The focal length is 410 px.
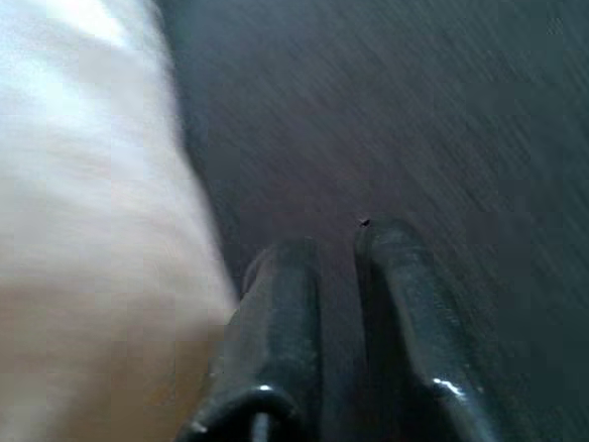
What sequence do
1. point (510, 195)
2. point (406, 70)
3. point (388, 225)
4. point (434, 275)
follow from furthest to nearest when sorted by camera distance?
point (406, 70) > point (510, 195) > point (388, 225) > point (434, 275)

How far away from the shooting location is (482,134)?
0.420 feet

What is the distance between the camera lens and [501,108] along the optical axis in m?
0.13

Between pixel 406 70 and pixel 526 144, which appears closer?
pixel 526 144

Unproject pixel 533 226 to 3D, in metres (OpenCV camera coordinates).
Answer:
(0.069, 0.002, 0.114)

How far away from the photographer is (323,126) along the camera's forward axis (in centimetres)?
15.5

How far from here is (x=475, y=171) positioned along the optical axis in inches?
4.96

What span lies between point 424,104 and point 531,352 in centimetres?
8.5

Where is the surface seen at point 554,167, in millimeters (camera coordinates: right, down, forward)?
(77, -16, 116)

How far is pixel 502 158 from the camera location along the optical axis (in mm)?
123

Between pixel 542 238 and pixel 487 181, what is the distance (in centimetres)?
2.3

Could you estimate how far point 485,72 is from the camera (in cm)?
13.3

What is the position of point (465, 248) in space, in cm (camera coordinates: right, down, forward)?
(5.1, 0.8, 12.0)

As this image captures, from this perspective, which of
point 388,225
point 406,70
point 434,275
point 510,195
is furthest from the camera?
point 406,70

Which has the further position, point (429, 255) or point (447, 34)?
point (447, 34)

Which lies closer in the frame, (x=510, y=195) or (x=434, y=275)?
(x=434, y=275)

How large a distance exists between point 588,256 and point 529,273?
15 millimetres

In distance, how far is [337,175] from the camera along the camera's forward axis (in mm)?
146

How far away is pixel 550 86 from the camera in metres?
0.12

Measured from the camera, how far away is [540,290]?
109 mm

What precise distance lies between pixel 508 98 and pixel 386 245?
8.5 cm

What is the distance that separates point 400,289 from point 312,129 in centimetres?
10.3

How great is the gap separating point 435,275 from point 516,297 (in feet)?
0.19
